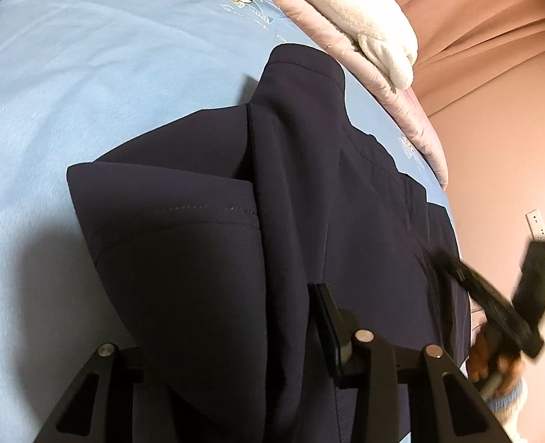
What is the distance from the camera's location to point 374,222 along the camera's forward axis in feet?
0.70

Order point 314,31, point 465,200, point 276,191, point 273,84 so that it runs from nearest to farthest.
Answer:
point 276,191 → point 273,84 → point 314,31 → point 465,200

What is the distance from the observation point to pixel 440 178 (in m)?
0.76

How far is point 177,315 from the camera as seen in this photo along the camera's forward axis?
6.4cm

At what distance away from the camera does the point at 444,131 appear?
112.7cm

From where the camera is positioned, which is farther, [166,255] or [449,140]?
[449,140]

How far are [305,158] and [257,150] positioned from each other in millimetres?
32

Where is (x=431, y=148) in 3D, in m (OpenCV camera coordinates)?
(0.538, -0.254, 0.666)

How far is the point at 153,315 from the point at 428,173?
2.662 feet

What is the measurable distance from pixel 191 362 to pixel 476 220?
4.517ft

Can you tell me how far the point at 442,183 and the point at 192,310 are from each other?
39.78 inches

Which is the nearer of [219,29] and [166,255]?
[166,255]

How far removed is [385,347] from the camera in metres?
0.07

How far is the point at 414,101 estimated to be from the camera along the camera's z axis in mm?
744

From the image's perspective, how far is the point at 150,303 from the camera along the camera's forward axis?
0.211 ft

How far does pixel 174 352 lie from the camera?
0.197 feet

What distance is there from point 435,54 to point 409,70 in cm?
86.1

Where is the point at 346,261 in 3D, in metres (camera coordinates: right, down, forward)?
(0.056, 0.030, 0.174)

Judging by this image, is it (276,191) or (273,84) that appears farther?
(273,84)

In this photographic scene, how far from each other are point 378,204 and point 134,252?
0.22 meters

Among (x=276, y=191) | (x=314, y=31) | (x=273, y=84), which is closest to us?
(x=276, y=191)

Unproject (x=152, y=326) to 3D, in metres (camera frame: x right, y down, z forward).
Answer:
(-0.037, 0.032, 0.062)

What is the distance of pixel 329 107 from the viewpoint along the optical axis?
0.546 ft
